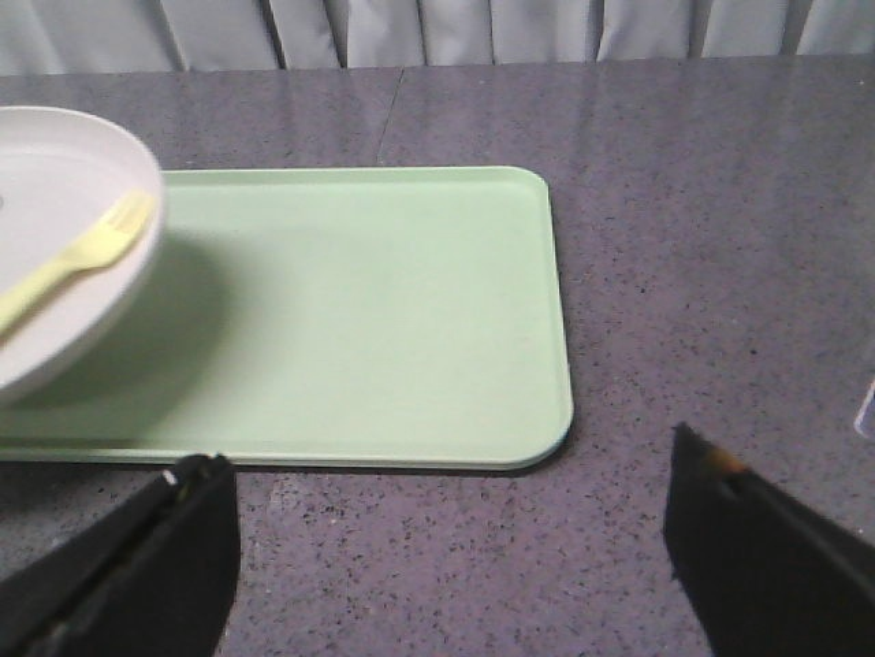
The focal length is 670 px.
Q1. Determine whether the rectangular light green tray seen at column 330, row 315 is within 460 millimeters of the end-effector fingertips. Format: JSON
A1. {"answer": true}

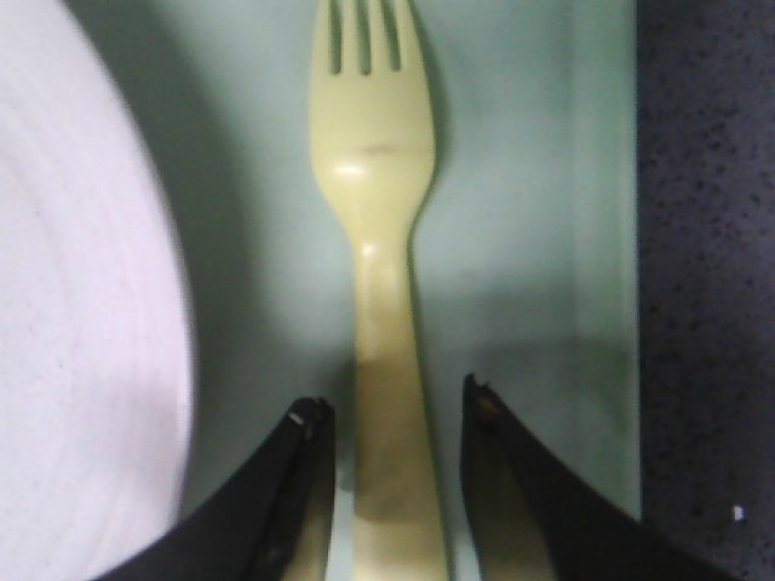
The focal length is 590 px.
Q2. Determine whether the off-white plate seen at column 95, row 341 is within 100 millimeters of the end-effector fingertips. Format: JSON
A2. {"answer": true}

